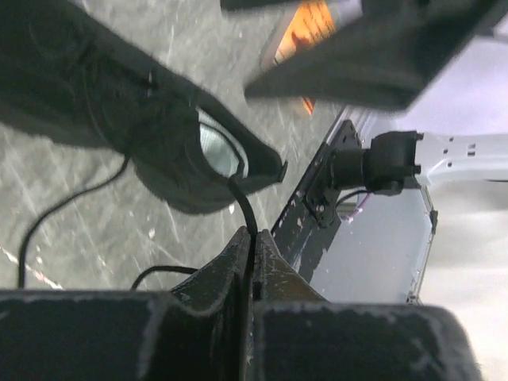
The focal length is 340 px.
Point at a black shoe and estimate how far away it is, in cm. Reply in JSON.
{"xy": [31, 59], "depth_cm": 20.5}
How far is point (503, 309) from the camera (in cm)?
155.3
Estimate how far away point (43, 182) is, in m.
0.267
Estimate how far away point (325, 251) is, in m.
0.561
